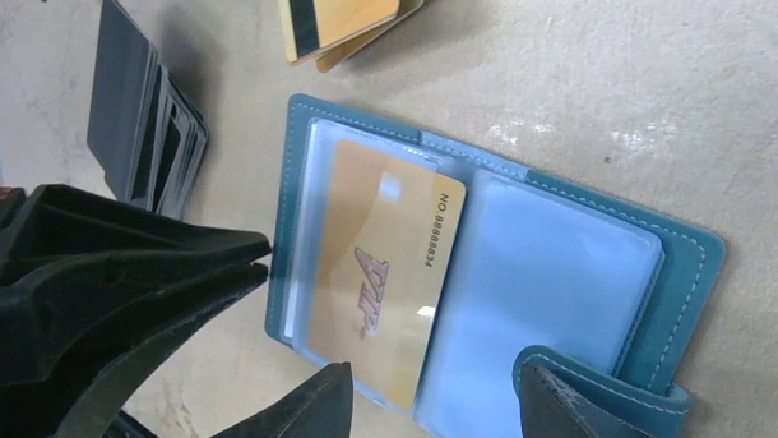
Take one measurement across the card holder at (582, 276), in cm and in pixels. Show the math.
Physical span ≈ 9.7 cm
Edges: (426, 429), (521, 165)
Span in the image = √((521 - 426)² + (429 - 165)²) = 281 px
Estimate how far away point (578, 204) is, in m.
0.154
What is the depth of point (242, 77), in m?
0.254
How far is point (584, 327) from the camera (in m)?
0.152
